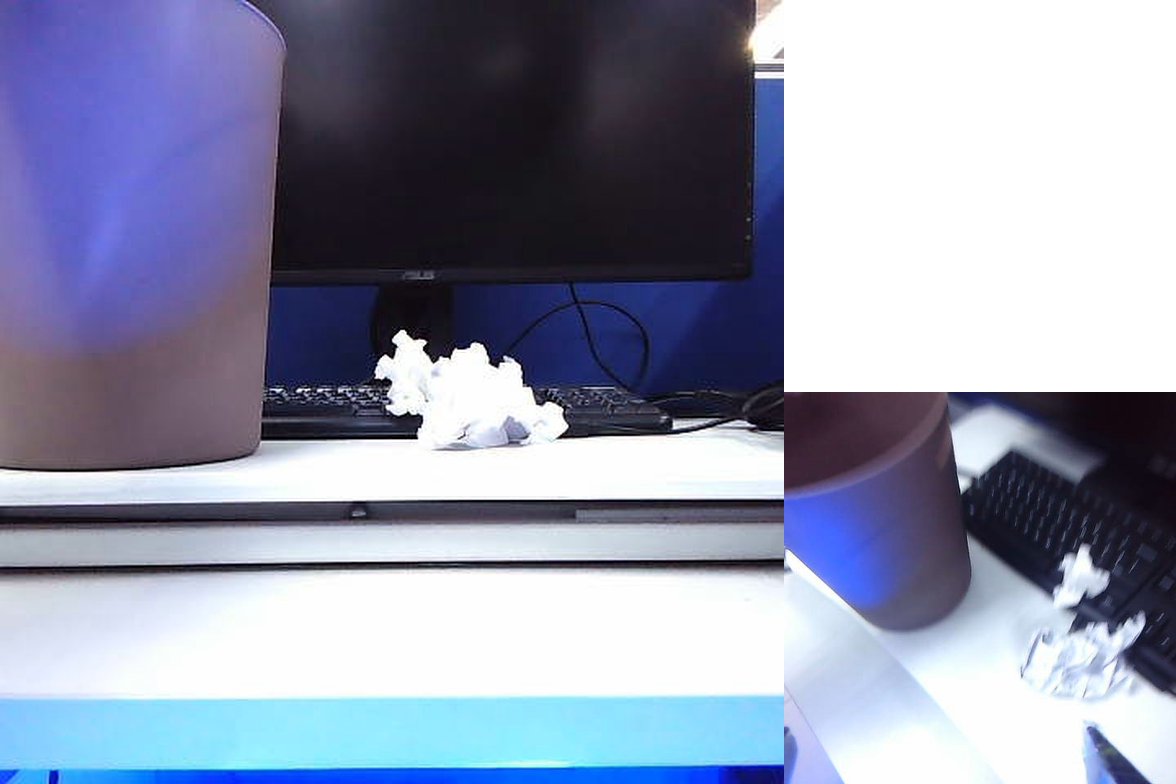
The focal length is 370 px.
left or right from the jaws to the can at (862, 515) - left
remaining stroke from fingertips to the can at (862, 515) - 20.5cm
